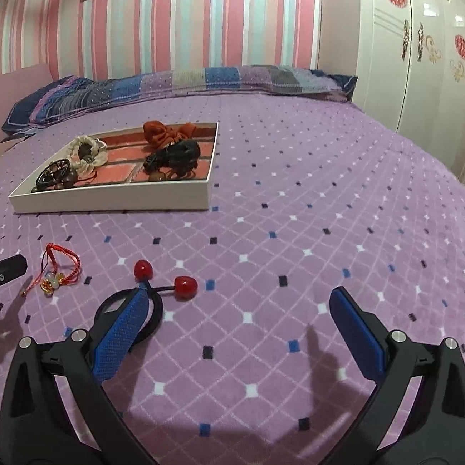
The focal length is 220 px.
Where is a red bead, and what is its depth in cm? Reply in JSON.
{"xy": [184, 284], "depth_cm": 14.4}
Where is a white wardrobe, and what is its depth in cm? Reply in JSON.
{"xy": [402, 96], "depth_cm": 89.4}
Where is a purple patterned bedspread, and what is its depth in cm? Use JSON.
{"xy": [321, 199], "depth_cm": 25.0}
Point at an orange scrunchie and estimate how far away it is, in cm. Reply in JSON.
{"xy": [158, 134], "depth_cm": 33.7}
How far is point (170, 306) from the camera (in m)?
0.143
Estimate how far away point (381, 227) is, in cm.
20.8
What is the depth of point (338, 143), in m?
0.412
